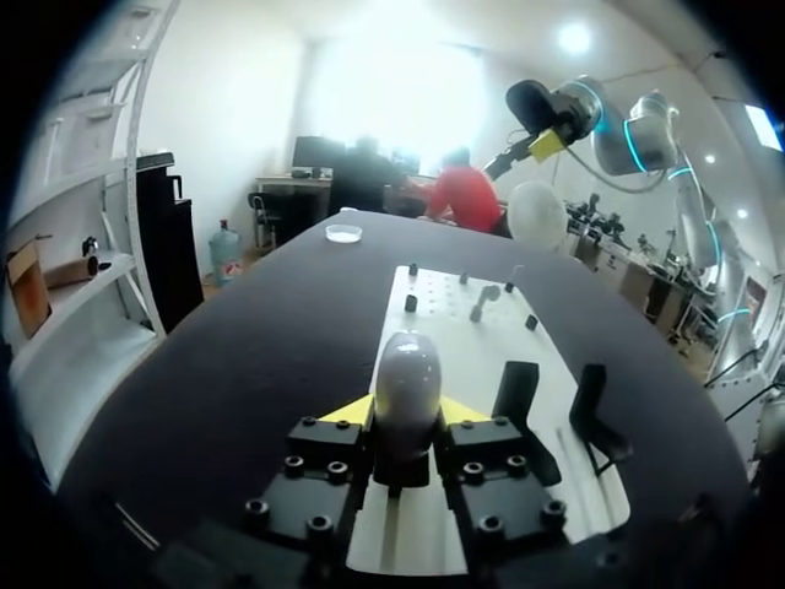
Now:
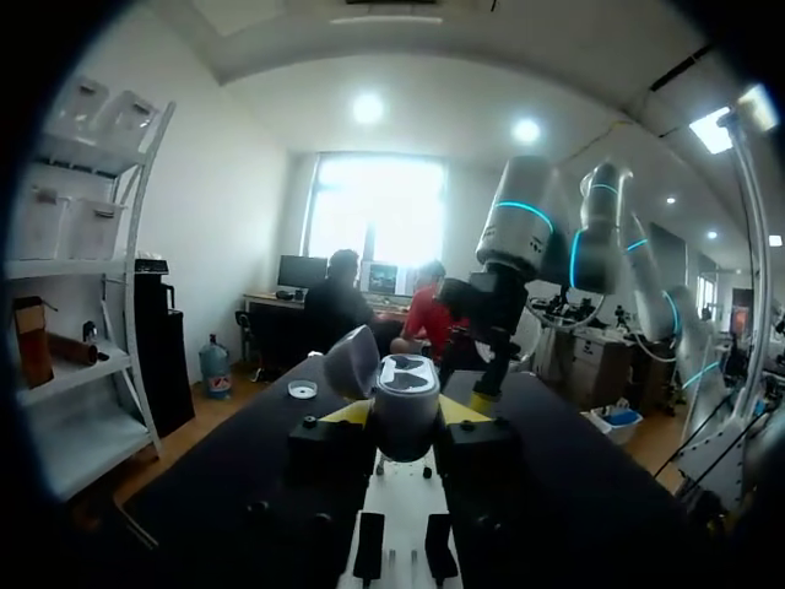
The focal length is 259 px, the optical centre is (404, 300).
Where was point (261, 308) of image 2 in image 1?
[276, 188]
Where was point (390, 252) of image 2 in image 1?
[415, 134]
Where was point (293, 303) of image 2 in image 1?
[310, 181]
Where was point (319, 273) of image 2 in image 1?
[338, 152]
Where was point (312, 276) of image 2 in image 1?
[330, 156]
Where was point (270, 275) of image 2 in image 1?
[285, 158]
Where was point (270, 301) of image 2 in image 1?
[285, 181]
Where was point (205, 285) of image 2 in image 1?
[215, 172]
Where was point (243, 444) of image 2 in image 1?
[271, 291]
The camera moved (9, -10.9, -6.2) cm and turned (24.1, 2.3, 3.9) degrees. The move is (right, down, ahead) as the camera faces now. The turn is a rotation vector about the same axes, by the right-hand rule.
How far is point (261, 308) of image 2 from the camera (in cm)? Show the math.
Same point in image 1: (276, 188)
Lens distortion: too large to triangulate
Depth by eye ≈ 229.9 cm
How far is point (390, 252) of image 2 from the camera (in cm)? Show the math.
Same point in image 1: (415, 134)
Lens distortion: too large to triangulate
Depth by eye ≈ 290.6 cm
